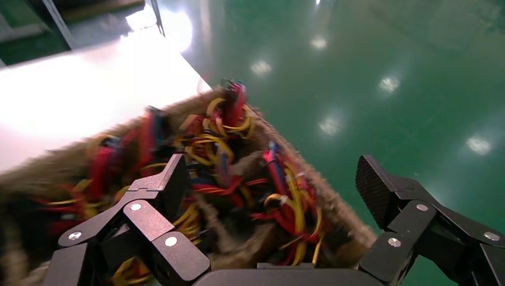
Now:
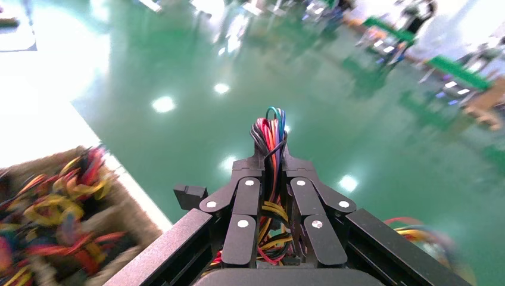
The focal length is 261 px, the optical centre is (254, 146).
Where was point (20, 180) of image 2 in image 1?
[174, 121]
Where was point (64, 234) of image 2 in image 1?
[220, 176]
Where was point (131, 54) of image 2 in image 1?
[228, 17]
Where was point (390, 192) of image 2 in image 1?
out of view
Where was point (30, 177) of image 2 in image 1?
[181, 120]
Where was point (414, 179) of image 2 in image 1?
out of view
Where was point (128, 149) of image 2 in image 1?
hidden
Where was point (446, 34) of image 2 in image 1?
out of view
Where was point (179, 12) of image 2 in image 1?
out of view
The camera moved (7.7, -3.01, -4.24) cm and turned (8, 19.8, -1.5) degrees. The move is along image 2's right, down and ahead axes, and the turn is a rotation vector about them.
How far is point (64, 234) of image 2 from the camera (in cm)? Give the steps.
Match in image 1: (220, 176)
Lens distortion: small
Without the rotation = (220, 176) rotated by (-8, -19.8, 1.5) degrees = (116, 218)
Shift in x = 116 - 64 = 52 px
Pixels from centre = 116 - 254 = -138 px
Depth = (focal length * move right - pixels from centre * move ahead) / shift = (261 * 7.7 - (-138) * (-4.24)) / 52 = (2009.7 - 585.12) / 52 = 1424.58 / 52 = 27.4 cm
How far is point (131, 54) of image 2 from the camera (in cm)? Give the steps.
Match in image 1: (228, 17)
Lens distortion: small
Without the rotation = (228, 17) rotated by (-8, -19.8, 1.5) degrees = (137, 48)
Shift in x = 137 - 131 = 6 px, too small to triangulate
Depth: about 205.8 cm
